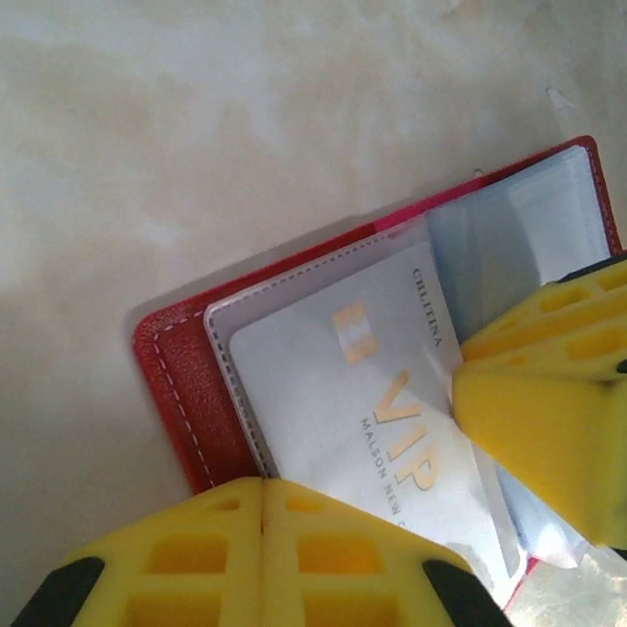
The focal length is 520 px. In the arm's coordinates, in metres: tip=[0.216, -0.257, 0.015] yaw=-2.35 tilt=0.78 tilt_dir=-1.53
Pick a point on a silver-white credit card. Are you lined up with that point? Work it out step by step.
Silver-white credit card: at (371, 392)
Where the gripper would land, going straight down: (249, 500)
Offset right in the image ~ 0.023 m
Offset up in the image ~ 0.020 m
Image right, in the arm's axes = (cos(yaw), sin(yaw)) = (cos(-2.35), sin(-2.35)) = (-0.703, -0.711)
Image up, in the arm's axes = (-sin(yaw), cos(yaw)) = (0.711, -0.703)
Move = offset right * image right + offset up * image up = 0.023 * (-0.703, -0.711) + 0.020 * (0.711, -0.703) = (-0.002, -0.030) m
Target = tip + move = (0.216, -0.257) + (-0.002, -0.030) = (0.214, -0.287) m
Length of the move = sqrt((-0.002)**2 + (-0.030)**2) = 0.030 m
Lined up (within 0.02 m)? 0.030 >= 0.02, so no
